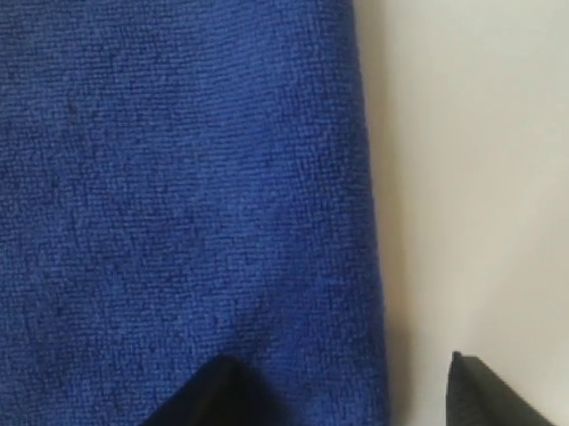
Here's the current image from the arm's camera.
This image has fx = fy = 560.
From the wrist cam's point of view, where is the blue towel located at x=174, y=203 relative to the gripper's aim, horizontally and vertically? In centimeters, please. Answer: Left 3.6 centimetres, up 3.9 centimetres.
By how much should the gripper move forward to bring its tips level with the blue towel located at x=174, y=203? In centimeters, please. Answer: Approx. 1.3 centimetres.
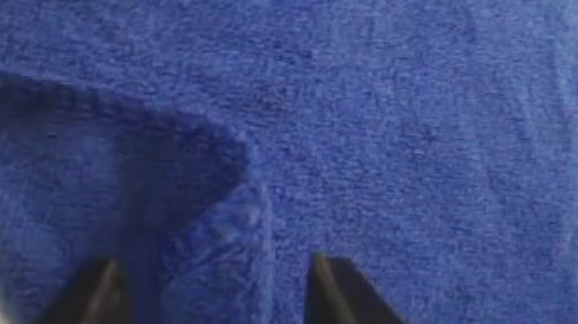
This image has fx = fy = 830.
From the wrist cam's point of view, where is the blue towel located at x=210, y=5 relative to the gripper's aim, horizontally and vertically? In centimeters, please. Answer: Left 0.1 centimetres, up 3.2 centimetres.
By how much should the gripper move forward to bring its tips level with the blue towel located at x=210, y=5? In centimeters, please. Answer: Approx. 5.5 centimetres.
